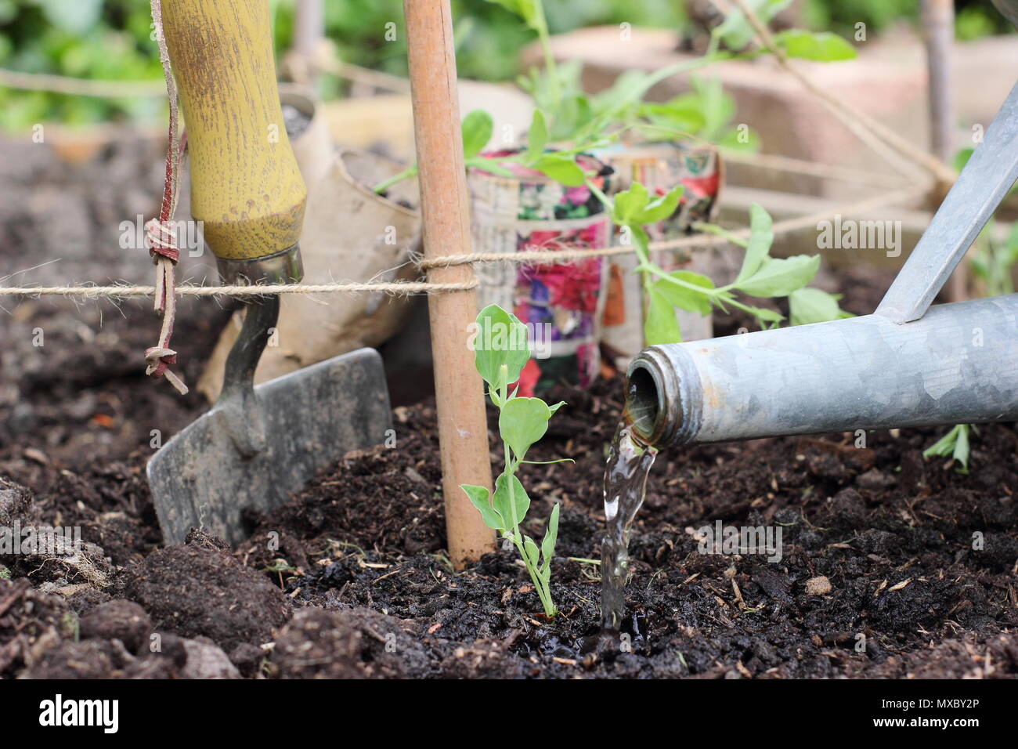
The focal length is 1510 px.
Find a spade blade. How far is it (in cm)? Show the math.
Pixel: (286, 453)
Endpoints: (156, 511), (384, 377)
Size in the image = √((384 - 156)² + (511 - 377)²) = 264 px
True size ≈ 10.9 cm
Distance = focal length × true size / size in the image = 1510 × 10.9 / 264 = 62.3 cm
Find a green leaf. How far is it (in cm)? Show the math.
Pixel: (781, 276)
Endpoints: (739, 290), (820, 263)
Size in the image = √((820 - 739)² + (290 - 263)²) = 85 px
True size ≈ 3.2 cm
Distance = focal length × true size / size in the image = 1510 × 3.2 / 85 = 56.8 cm
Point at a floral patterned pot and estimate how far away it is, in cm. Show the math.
Pixel: (545, 285)
Endpoints: (510, 151), (569, 381)
Size in the image = √((569 - 510)² + (381 - 151)²) = 237 px
True size ≈ 10.5 cm
Distance = focal length × true size / size in the image = 1510 × 10.5 / 237 = 66.9 cm
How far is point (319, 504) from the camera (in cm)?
60.7
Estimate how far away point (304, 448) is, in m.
0.635
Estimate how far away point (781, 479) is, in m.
0.621
